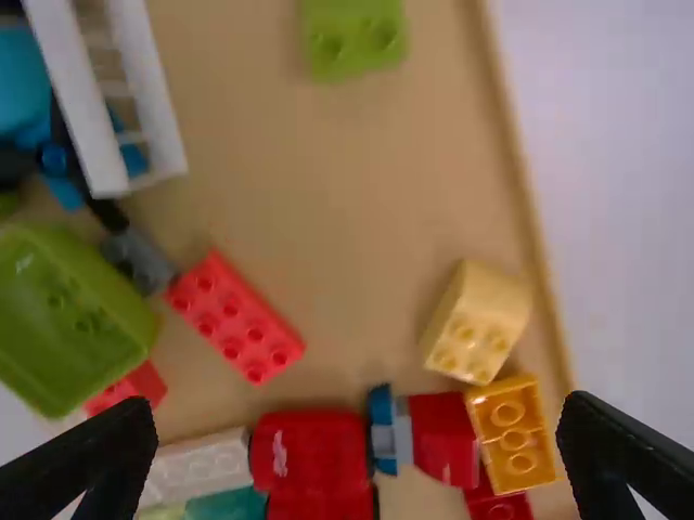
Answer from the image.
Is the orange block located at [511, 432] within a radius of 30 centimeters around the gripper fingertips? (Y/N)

Y

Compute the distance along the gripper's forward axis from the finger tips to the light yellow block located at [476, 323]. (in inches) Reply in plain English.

The approach depth from the fingertips to the light yellow block located at [476, 323] is about 3 inches.

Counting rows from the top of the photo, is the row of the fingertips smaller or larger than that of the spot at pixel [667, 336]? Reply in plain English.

The row number is larger for the fingertips.

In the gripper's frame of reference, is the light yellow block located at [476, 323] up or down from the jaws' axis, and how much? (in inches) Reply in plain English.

In gripper coordinates, the vertical correction needed to align with the light yellow block located at [476, 323] is 1 inch down.

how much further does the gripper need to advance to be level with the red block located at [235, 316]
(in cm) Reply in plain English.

For the fingertips to be even with the red block located at [235, 316], the arm must advance 9 centimeters.

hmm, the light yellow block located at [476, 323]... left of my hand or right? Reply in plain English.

To bring the tool in line with the light yellow block located at [476, 323], nudge it right.

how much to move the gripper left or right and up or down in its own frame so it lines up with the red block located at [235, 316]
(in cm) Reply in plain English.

Aligning the claw with the red block located at [235, 316] in the gripper frame takes 6 centimeters to the left and 3 centimeters down.

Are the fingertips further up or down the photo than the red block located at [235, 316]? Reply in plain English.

The fingertips are further down in the photo.

